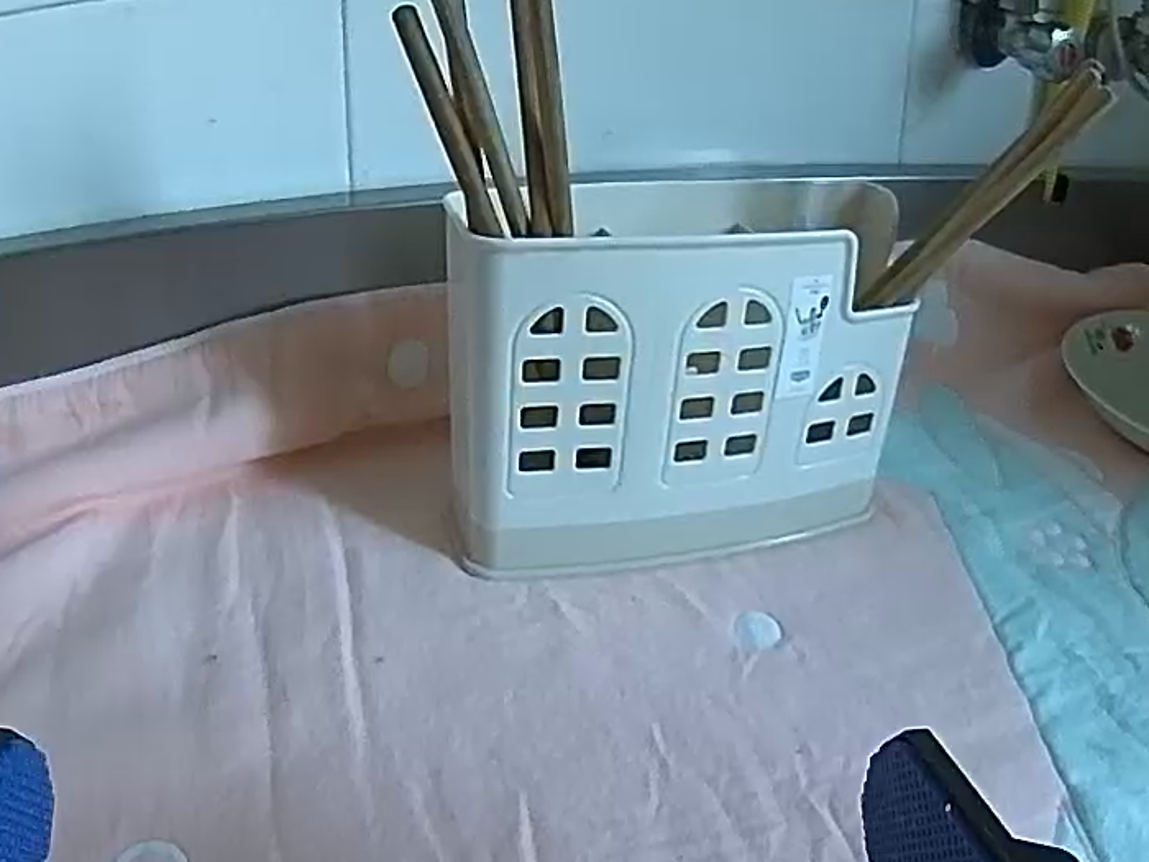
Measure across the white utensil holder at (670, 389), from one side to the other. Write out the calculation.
Actual size ≈ 15.5 cm
Opposite edges: (676, 183), (690, 555)
Size in the image = √((690 - 676)² + (555 - 183)²) = 372 px
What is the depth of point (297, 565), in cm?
41.1
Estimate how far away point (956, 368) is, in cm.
56.5
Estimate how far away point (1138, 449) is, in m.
0.487
